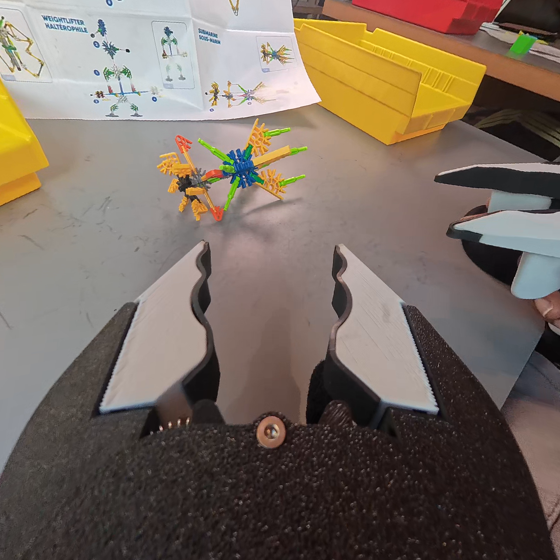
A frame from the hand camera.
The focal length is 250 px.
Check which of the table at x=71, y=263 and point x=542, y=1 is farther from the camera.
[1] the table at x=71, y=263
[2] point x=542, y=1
2

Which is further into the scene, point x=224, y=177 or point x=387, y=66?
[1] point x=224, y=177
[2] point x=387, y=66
2

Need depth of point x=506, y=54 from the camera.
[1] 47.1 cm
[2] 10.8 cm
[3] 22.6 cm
1

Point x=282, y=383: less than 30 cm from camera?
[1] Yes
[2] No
1

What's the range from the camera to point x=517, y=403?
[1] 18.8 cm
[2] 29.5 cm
1

